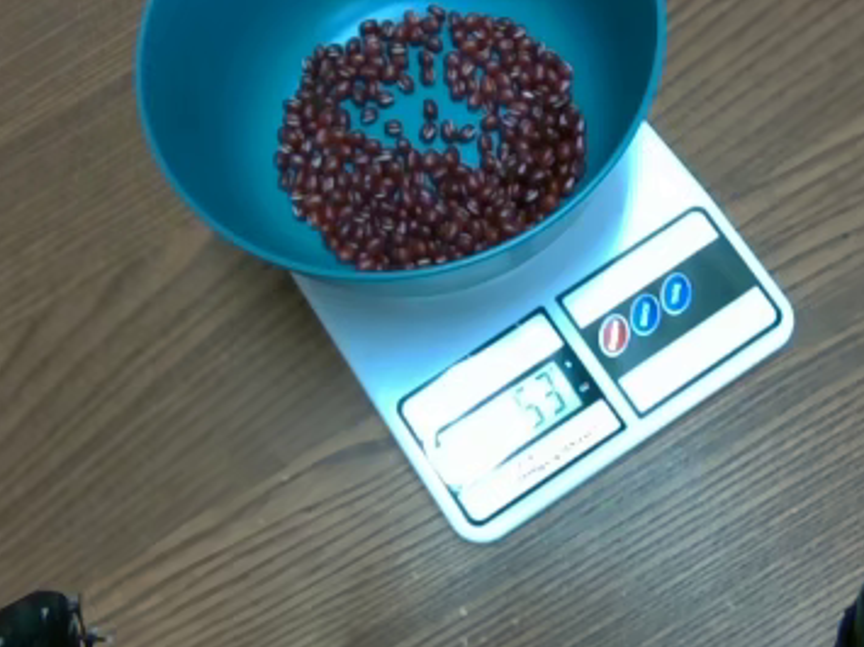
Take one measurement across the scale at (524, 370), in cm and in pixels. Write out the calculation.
True size ≈ 15.3 cm
Edges: (382, 417), (717, 204)
Apparent size = √((717 − 382)² + (417 − 204)²) = 397 px
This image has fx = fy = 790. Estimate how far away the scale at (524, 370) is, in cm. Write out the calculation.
Depth = focal length × true size / apparent size = 790 × 15.3 / 397 = 30.4 cm
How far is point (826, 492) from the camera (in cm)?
29.5
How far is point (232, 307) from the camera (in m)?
0.34
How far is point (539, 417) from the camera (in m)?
0.29
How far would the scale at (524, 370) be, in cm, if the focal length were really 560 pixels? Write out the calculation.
Depth = focal length × true size / apparent size = 560 × 15.3 / 397 = 21.6 cm
